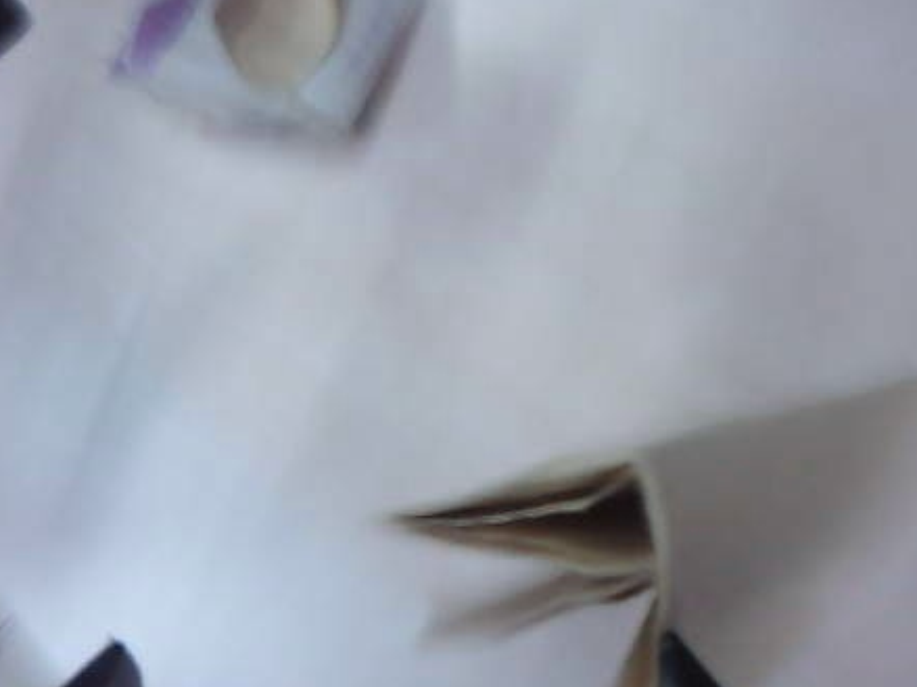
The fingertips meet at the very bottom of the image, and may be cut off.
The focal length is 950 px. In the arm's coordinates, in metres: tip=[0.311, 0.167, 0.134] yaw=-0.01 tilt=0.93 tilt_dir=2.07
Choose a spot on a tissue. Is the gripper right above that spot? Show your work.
Tissue: at (650, 523)
Where the gripper would land: (750, 594)
Error right in the picture ≈ -0.019 m
Error up in the picture ≈ 0.012 m
Picture right, in the arm's axes = (cos(yaw), sin(yaw)) = (cos(-0.01), sin(-0.01)) = (1.000, -0.010)
Picture up, in the arm's axes = (-sin(yaw), cos(yaw)) = (0.010, 1.000)
Move = error right * picture right + error up * picture up = -0.019 * (1.000, -0.010) + 0.012 * (0.010, 1.000) = (-0.019, 0.012) m
Goal = tip + move = (0.311, 0.167) + (-0.019, 0.012) = (0.292, 0.179) m
Length of the move = sqrt((-0.019)^2 + 0.012^2) = 0.022 m
Lined up (within 0.02 m)? 0.022 >= 0.02, so no
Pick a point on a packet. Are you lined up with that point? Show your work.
Packet: at (276, 26)
Where the gripper would land: (750, 594)
Error right in the picture ≈ -0.109 m
Error up in the picture ≈ 0.133 m
Picture right, in the arm's axes = (cos(yaw), sin(yaw)) = (cos(-0.01), sin(-0.01)) = (1.000, -0.010)
Picture up, in the arm's axes = (-sin(yaw), cos(yaw)) = (0.010, 1.000)
Move = error right * picture right + error up * picture up = -0.109 * (1.000, -0.010) + 0.133 * (0.010, 1.000) = (-0.108, 0.134) m
Goal = tip + move = (0.311, 0.167) + (-0.108, 0.134) = (0.203, 0.301) m
Length of the move = sqrt((-0.108)^2 + 0.134^2) = 0.172 m
Lined up (within 0.02 m)? 0.172 >= 0.02, so no
